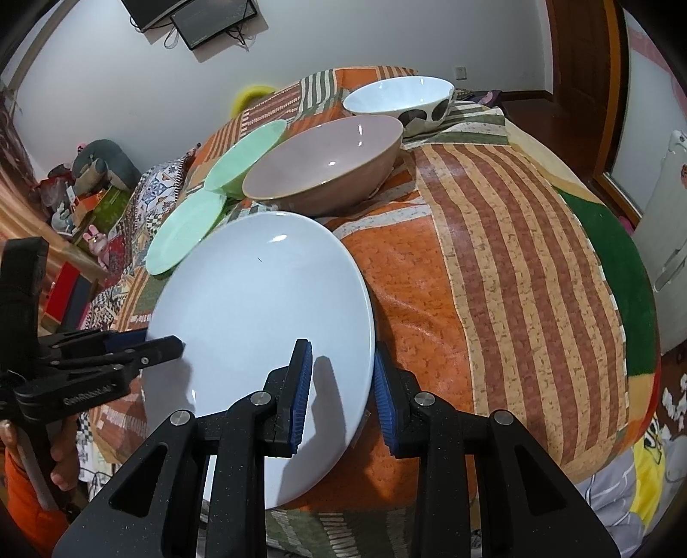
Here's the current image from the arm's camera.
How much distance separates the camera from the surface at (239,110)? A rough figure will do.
1195 mm
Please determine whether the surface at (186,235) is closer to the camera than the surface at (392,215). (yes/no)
No
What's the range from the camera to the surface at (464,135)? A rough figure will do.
212 mm
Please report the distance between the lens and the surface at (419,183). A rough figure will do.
206 mm
